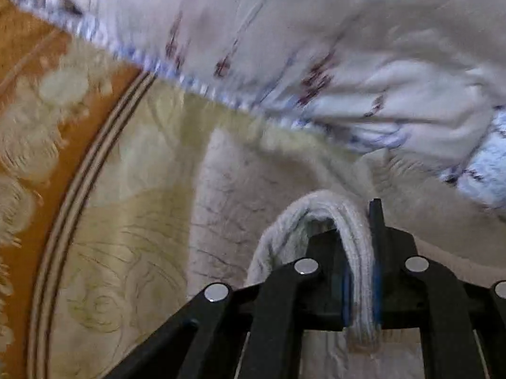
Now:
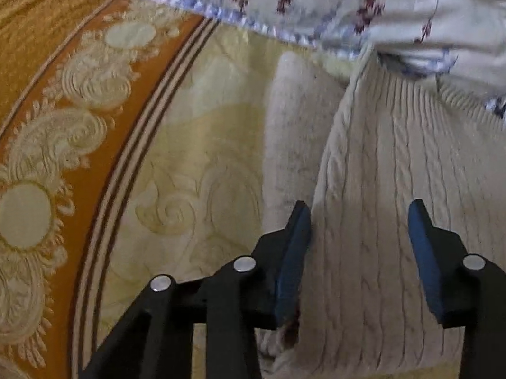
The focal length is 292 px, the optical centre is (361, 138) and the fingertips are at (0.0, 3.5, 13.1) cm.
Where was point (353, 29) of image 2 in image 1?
[296, 100]
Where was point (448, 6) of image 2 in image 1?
[407, 76]
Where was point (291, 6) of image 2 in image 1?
[229, 72]
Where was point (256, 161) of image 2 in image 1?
[182, 256]
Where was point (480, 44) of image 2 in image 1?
[438, 117]
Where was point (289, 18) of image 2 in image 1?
[227, 83]
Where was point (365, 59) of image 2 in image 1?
[309, 131]
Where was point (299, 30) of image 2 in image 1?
[239, 95]
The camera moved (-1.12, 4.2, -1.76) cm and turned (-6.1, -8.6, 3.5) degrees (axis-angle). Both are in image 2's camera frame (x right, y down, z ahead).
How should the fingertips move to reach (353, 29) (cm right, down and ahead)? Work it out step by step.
Same point in image 1: (296, 100)
Lens distortion: too large to triangulate
Estimated depth ≈ 23.2 cm
Right of the camera ≈ -0.7 cm
Down from the camera ≈ -9.1 cm
From the fingertips = (right, down, depth) − fingertips = (-0.7, -9.1, 23.2) − (0.0, 3.5, 13.1) = (-0.7, -12.6, 10.1) cm
Between the fingers? no
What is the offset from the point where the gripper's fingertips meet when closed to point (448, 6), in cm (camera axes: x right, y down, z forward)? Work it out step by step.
Same point in image 1: (407, 76)
Lens distortion: too large to triangulate
Estimated depth ≈ 23.7 cm
Right of the camera ≈ 8.0 cm
Down from the camera ≈ -12.0 cm
From the fingertips = (right, down, depth) − fingertips = (8.0, -12.0, 23.7) − (0.0, 3.5, 13.1) = (8.0, -15.5, 10.6) cm
Between the fingers? no
